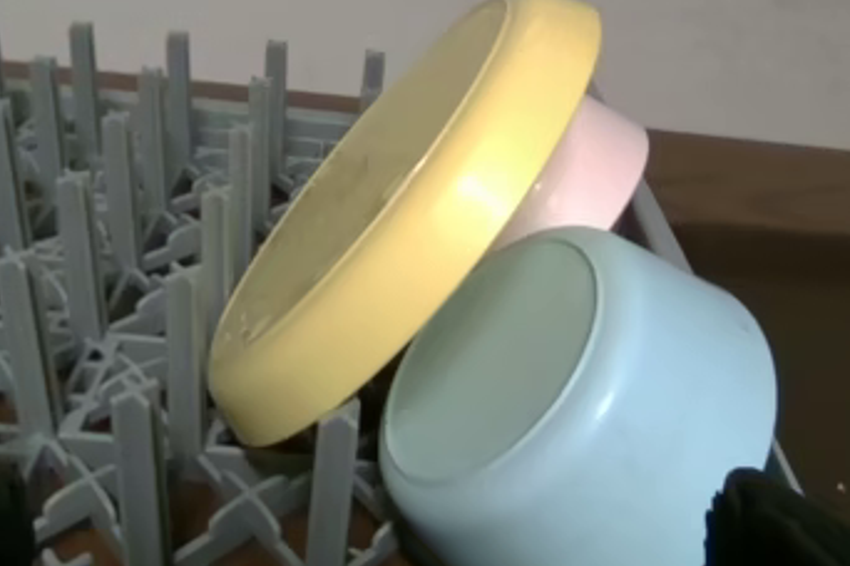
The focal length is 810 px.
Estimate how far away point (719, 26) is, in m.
0.574
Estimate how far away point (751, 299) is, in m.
0.429
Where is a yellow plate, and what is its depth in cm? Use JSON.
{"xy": [413, 192], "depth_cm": 19.7}
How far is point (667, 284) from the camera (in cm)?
21.5
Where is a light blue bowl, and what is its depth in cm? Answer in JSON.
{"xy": [580, 408], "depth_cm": 19.3}
